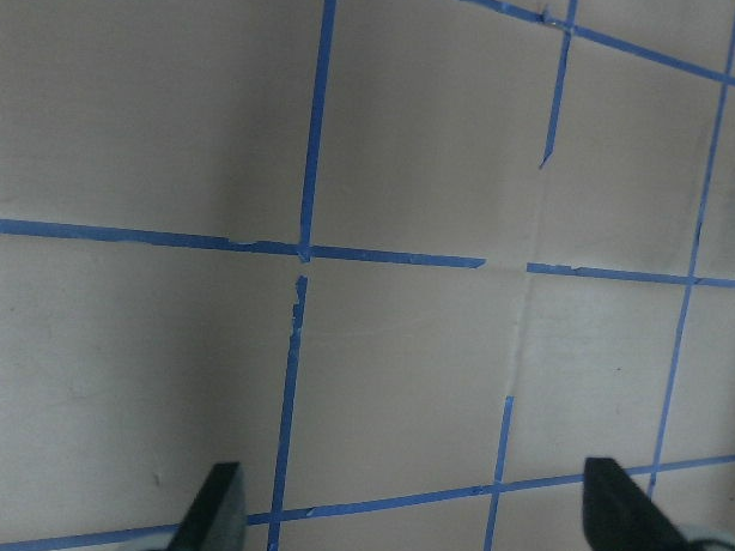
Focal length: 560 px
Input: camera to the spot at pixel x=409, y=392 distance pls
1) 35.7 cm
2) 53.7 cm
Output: 2
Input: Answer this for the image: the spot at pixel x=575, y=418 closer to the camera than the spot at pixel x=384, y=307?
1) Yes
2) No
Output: 2
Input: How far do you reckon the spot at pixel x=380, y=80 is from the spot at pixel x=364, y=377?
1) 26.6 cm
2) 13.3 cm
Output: 1
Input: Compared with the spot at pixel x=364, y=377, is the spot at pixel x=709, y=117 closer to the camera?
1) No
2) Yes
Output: 1
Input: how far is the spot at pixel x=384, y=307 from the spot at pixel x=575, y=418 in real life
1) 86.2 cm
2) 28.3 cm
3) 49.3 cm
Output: 2
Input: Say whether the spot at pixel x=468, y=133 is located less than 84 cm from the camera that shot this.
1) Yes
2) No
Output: 1
